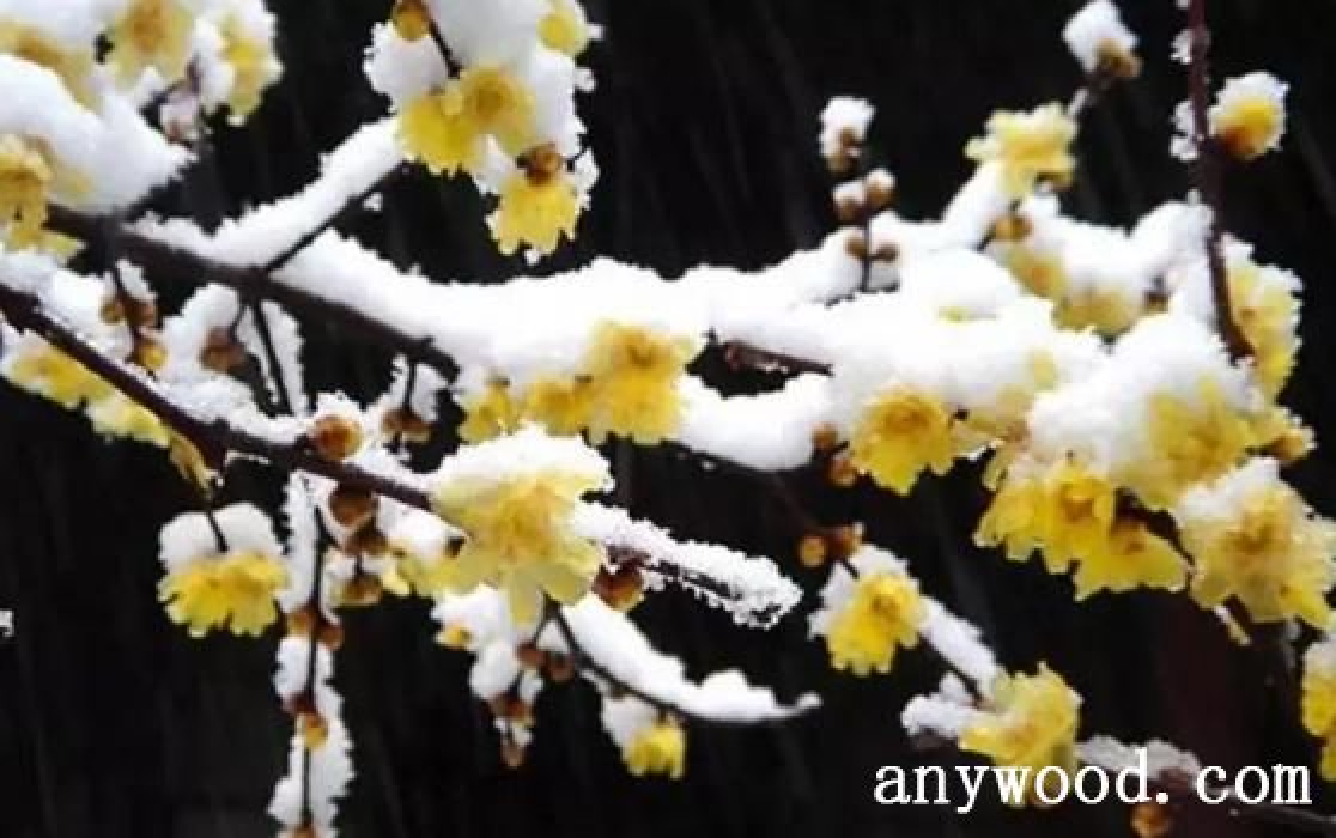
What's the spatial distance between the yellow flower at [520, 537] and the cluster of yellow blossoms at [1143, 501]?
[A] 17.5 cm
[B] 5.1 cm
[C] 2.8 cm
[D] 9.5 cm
D
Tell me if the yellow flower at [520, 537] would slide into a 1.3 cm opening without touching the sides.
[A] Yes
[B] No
B
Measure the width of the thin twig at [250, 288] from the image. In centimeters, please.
0.6 cm
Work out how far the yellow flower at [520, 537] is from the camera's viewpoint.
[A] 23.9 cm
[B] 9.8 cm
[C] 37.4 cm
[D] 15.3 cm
C
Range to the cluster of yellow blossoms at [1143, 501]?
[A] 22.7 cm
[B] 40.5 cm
B
